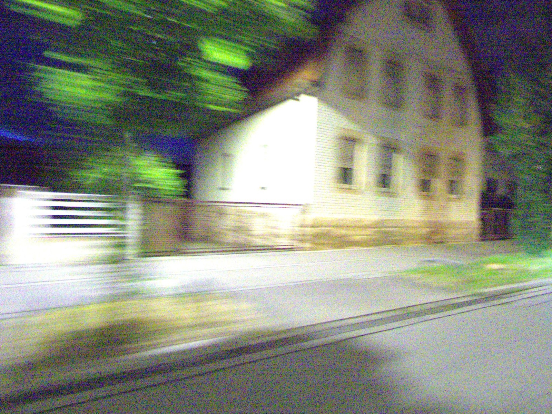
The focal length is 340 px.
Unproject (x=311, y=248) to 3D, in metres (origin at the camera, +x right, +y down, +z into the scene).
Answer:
(1.04, 1.18, 10.07)

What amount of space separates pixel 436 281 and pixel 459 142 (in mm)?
9574

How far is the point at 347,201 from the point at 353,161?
137 cm

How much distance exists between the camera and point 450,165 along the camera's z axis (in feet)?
46.2

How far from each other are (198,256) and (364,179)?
6.16 m

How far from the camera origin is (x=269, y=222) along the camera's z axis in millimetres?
9752

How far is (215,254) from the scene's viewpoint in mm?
8460

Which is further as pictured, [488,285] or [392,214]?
[392,214]

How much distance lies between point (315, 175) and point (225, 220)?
19.7 feet

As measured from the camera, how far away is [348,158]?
36.8ft

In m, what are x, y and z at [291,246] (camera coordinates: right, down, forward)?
(0.47, 1.16, 10.35)

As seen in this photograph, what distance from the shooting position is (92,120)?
3844 mm

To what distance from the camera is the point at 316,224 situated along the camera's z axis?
10324 mm

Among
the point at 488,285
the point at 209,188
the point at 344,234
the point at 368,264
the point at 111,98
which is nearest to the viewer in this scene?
the point at 111,98

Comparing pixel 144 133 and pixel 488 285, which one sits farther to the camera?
pixel 488 285

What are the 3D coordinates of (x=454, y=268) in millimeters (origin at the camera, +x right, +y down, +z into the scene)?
(3958, 1308, 7516)

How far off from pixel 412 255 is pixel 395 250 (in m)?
0.69

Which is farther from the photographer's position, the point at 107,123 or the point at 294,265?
the point at 294,265

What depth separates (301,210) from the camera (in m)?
10.1

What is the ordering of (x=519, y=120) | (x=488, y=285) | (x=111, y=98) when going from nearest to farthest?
(x=111, y=98) < (x=488, y=285) < (x=519, y=120)

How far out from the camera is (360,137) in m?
11.3

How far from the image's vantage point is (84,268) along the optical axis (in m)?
6.45

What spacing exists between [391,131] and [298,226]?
200 inches
